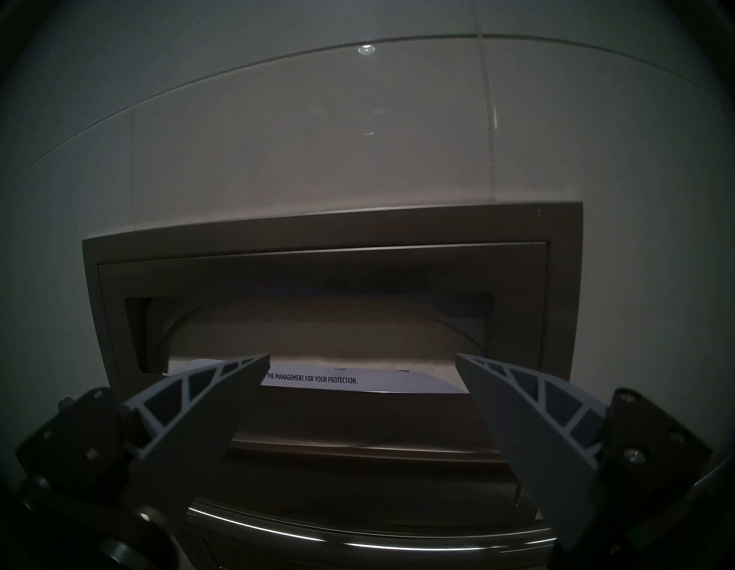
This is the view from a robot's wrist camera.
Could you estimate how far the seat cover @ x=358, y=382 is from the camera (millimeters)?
230 mm
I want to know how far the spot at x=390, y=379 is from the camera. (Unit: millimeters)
226 mm
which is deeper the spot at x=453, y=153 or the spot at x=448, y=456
The spot at x=448, y=456
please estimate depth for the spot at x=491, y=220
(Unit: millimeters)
191 mm
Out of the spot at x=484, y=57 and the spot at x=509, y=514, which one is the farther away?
The spot at x=509, y=514
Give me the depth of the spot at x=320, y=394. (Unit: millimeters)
236 mm
